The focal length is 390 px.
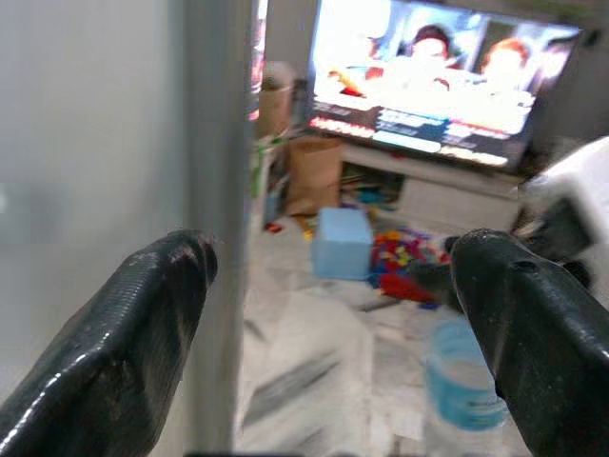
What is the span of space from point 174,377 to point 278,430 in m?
1.024

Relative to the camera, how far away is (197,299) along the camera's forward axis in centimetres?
8.9

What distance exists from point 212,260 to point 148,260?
0.025m

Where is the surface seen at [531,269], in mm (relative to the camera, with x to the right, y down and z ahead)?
(42, 8, 73)

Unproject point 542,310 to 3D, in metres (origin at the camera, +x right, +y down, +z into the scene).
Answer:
(0.040, 0.014, 0.067)

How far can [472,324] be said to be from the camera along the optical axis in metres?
0.091

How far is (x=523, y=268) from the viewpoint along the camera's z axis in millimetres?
74

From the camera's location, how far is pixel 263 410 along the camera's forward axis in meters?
1.010

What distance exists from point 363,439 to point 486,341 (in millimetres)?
1044

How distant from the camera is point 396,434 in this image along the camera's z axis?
3.298 ft

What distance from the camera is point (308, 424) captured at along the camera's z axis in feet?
3.277

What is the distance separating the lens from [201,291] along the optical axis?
91 mm

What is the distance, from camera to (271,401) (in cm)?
102.9

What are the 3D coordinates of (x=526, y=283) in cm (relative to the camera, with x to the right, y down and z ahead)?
(4.0, 1.0, 7.1)

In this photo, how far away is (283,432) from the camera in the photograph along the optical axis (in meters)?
0.976
